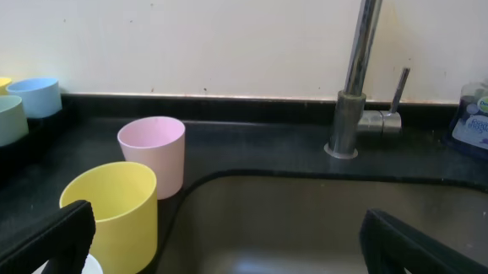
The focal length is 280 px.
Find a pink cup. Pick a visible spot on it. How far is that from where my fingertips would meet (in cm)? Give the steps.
Where the fingertips would meet: at (230, 209), depth ≈ 9.9 cm
Pink cup: at (153, 153), depth ≈ 29.3 cm
Ahead = object depth − fingertip depth = 29.3 − 9.9 = 19.4 cm
Right of the fingertips ≈ -8.2 cm
Down from the fingertips ≈ 0.0 cm
Distance = √(ahead² + right² + down²) = √(19.4² + (-8.2)² + 0.0²) = 21.1 cm
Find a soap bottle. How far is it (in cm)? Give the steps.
Position in the image: (480, 126)
Edges: (473, 83), (473, 157)
Apparent size = 157 − 83 = 74 px
True size ≈ 11.2 cm
Depth = focal length × true size / apparent size = 280 × 11.2 / 74 = 42.4 cm
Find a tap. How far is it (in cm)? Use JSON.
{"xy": [358, 63], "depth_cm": 35.2}
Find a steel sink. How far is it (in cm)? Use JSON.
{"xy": [300, 222], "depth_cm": 40.6}
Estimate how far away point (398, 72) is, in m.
0.458
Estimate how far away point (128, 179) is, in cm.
26.4
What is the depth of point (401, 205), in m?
0.378
